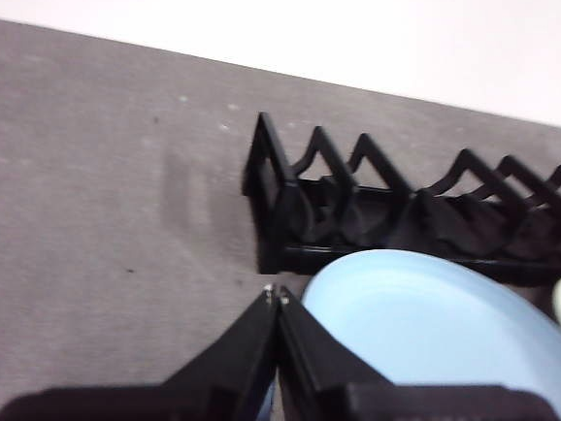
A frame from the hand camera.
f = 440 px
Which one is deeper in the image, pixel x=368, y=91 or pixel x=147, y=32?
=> pixel x=368, y=91
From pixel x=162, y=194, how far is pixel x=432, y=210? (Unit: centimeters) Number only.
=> 25.8
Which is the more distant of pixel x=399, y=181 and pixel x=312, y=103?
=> pixel x=312, y=103
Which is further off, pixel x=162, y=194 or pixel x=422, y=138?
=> pixel x=422, y=138
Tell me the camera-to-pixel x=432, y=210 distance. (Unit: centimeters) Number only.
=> 43.6
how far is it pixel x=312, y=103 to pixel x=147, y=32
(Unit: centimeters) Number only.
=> 28.9
